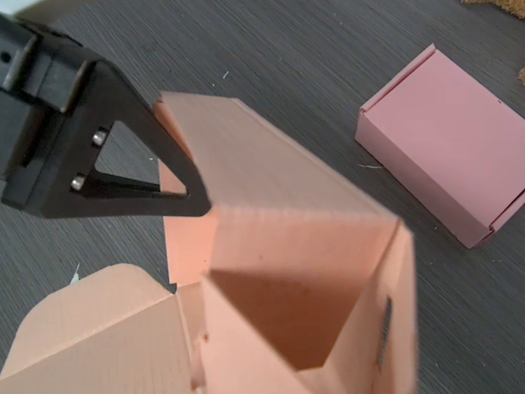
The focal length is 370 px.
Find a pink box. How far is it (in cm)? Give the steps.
Pixel: (448, 138)
Edges: (392, 79), (522, 205)
Size in the image = √((522 - 392)² + (205 - 79)²) = 181 px
Physical size ≈ 15.4 cm
Depth = focal length × physical size / size in the image = 370 × 15.4 / 181 = 31.5 cm
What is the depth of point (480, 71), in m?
0.399
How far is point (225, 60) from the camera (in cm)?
41.5
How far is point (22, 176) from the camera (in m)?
0.151
